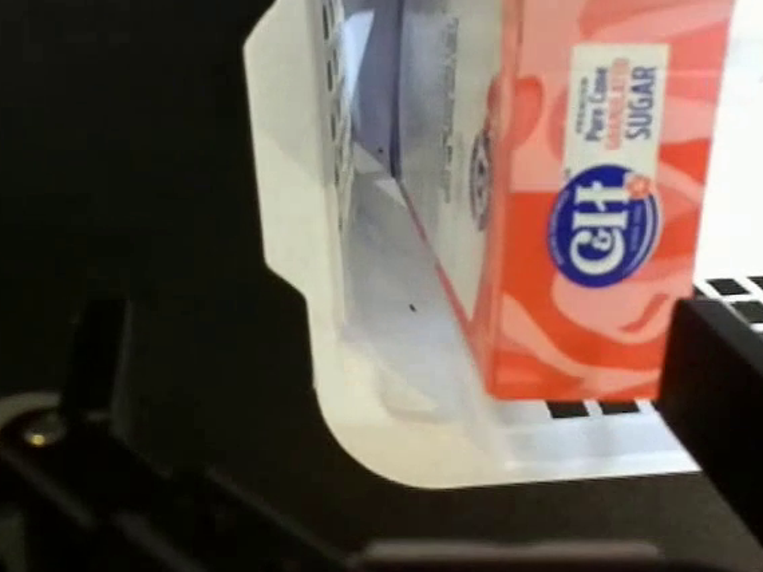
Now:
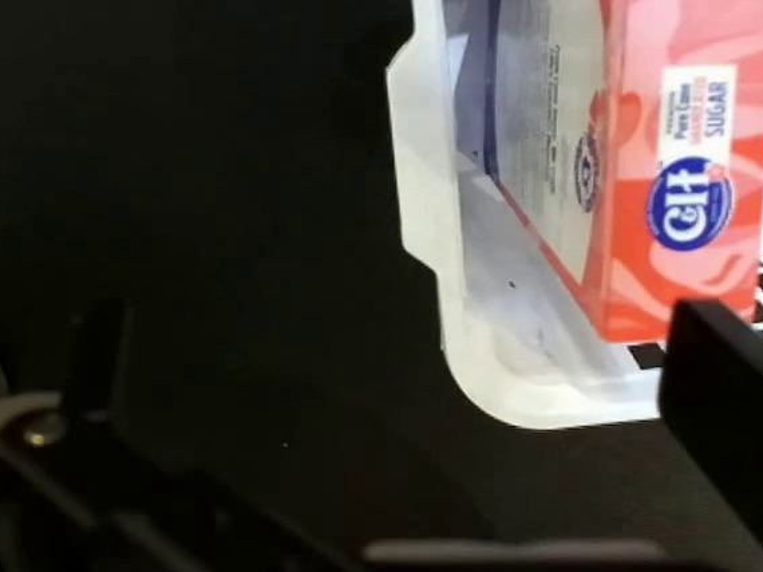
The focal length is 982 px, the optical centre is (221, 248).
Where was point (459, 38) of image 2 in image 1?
[363, 15]
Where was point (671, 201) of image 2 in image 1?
[580, 222]
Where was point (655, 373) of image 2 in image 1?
[568, 425]
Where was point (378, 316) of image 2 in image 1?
[267, 337]
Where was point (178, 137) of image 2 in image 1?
[37, 120]
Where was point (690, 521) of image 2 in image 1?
out of view
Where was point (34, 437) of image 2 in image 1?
on the gripper
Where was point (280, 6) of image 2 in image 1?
out of view
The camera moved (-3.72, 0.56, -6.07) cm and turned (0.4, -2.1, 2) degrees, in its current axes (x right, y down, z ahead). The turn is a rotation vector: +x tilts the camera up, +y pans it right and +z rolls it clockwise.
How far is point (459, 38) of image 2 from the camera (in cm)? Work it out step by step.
In image 1: (363, 15)
Lens distortion: small
With the camera's turn undone = (363, 15) rotated by (-0.4, 2.1, -2) degrees = (392, 15)
Shift in x = 392 − 459 = -67 px
Pixels from centre = 392 − 221 = 171 px
Depth = (focal length × move right − pixels from centre × move ahead) / shift = (982 × (-3.72) − 171 × (-6.07)) / (-67) = (-3653.04 − (-1037.97)) / (-67) = -2615.07 / (-67) = 39.0 cm
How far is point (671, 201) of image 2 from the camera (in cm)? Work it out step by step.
In image 1: (580, 222)
Lens distortion: small
With the camera's turn undone = (580, 222) rotated by (-0.4, 2.1, -2) degrees = (620, 215)
Shift in x = 620 − 671 = -51 px
Pixels from centre = 620 − 221 = 399 px
Depth = (focal length × move right − pixels from centre × move ahead) / shift = (982 × (-3.72) − 399 × (-6.07)) / (-51) = (-3653.04 − (-2421.93)) / (-51) = -1231.11 / (-51) = 24.1 cm
